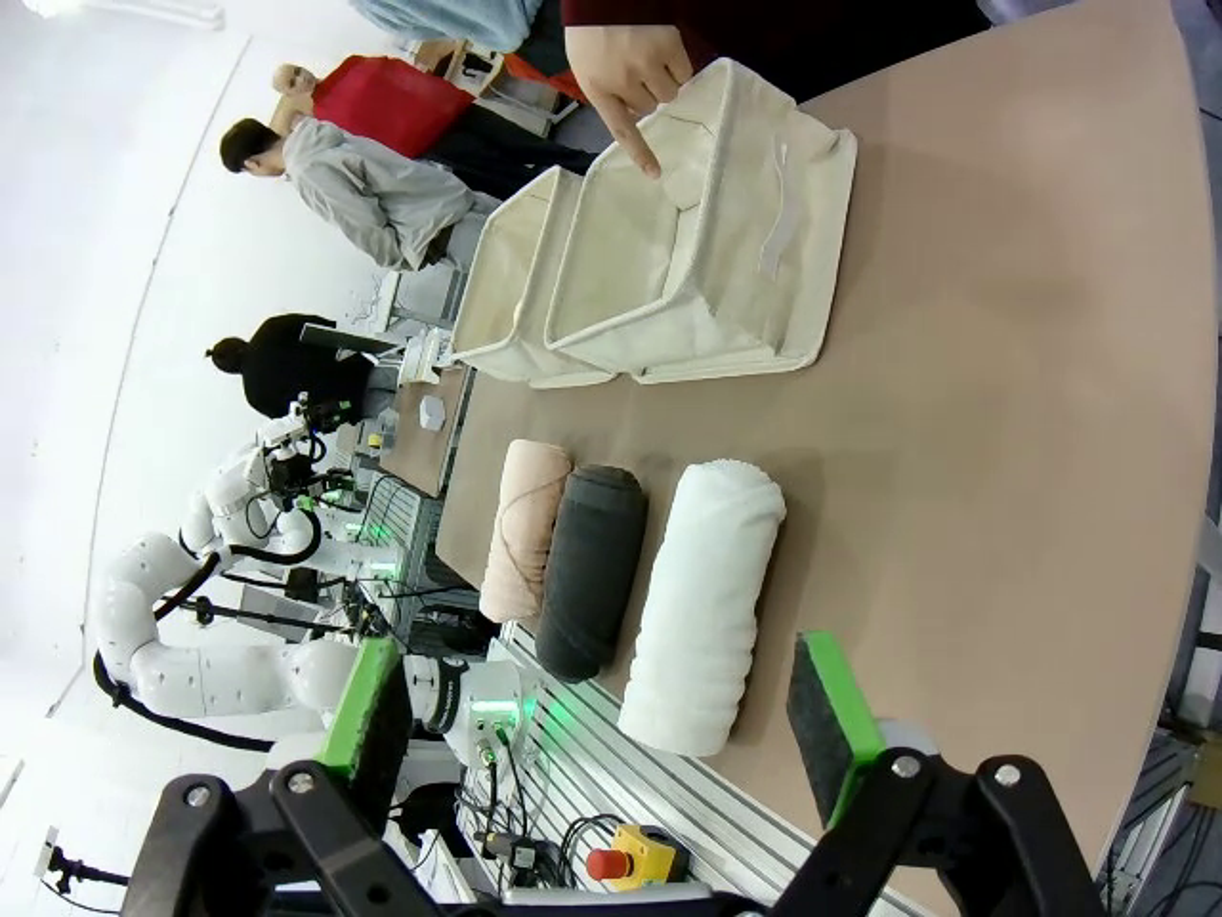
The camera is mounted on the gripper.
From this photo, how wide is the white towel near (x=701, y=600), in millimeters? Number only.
80
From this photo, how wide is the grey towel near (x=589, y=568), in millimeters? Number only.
83
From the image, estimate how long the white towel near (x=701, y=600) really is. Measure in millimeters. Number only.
214
